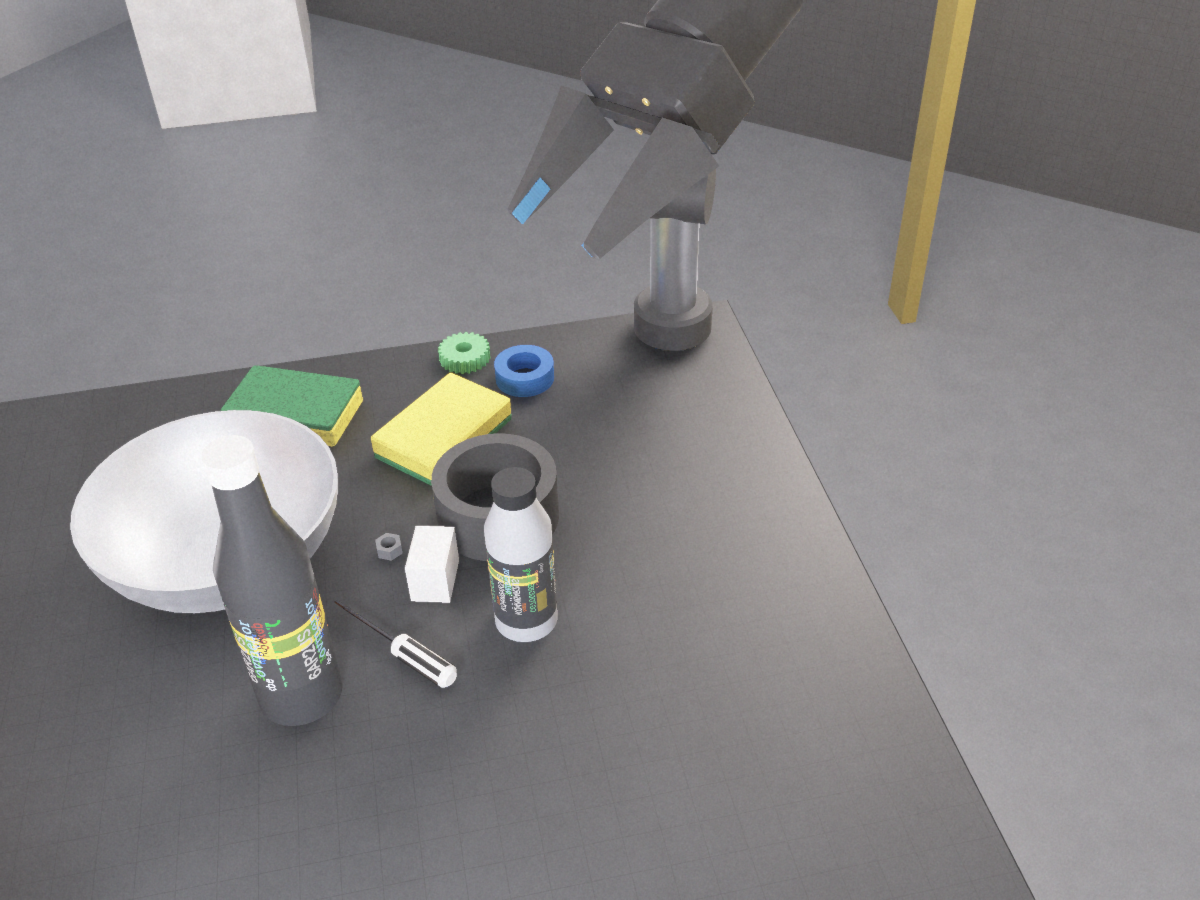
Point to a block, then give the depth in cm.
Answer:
[432,564], 89.9 cm

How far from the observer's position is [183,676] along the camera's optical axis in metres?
0.876

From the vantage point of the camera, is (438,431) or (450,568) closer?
(450,568)

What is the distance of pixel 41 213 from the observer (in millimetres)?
3211

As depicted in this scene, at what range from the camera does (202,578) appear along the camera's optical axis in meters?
0.942

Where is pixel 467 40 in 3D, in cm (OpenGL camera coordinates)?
(-43.1, 133.1, -389.9)

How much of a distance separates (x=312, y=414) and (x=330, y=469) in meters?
0.126

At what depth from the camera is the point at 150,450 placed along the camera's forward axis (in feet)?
3.203

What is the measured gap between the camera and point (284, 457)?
3.264 ft

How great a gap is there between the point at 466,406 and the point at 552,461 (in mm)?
131

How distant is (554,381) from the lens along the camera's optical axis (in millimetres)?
1125

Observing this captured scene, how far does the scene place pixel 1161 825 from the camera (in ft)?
5.881

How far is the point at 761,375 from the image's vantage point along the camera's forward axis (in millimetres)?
1125

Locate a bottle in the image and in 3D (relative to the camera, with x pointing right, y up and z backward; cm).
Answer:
(520, 558), at (-5.5, -7.5, -83.3)

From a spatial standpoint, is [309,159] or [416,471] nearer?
[416,471]

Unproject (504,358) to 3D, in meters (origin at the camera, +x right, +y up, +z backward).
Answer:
(-0.089, 0.086, -1.122)

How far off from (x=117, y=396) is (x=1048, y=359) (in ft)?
6.883

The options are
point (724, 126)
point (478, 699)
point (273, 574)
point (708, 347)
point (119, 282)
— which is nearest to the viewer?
point (724, 126)

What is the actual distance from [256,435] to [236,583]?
0.273 m
